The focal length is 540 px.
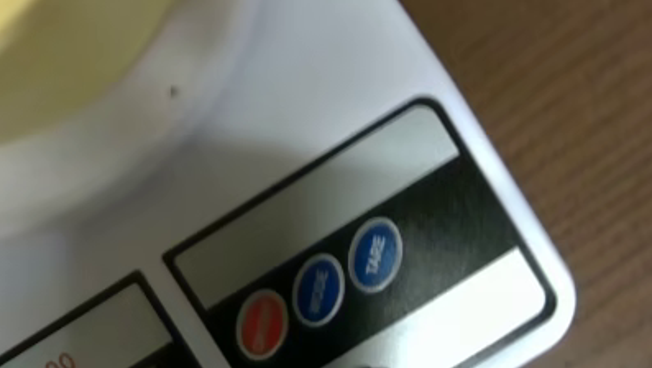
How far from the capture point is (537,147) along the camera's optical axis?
0.138 meters

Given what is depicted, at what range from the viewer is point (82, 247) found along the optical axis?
0.111m

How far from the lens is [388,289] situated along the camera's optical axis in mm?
115

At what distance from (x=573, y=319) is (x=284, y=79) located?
8.9 cm

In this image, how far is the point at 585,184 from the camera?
136 millimetres

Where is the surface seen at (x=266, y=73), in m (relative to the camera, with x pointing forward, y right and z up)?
(0.116, -0.013, 0.024)

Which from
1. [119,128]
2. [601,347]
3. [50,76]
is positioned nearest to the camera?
[50,76]

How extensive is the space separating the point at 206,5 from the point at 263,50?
0.052 ft

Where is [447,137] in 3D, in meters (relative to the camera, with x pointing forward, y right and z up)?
(0.117, 0.026, 0.010)

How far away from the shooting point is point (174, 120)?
10.9 centimetres

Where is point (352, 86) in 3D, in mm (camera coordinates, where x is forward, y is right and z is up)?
(117, 5, 21)

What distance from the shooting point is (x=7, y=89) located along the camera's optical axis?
0.222 ft

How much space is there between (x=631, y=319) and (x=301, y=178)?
8.7cm

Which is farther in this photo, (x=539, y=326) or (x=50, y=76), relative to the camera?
(x=539, y=326)

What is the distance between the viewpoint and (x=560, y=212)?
13.5cm

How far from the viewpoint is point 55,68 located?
76mm

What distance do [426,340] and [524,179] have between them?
4.9 cm

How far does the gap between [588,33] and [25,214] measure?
0.457ft

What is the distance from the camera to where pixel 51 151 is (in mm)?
102

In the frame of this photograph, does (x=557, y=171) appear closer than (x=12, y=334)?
No

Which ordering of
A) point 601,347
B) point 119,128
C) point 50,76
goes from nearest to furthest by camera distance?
point 50,76
point 119,128
point 601,347

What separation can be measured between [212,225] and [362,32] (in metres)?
0.053

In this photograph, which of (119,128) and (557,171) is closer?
(119,128)
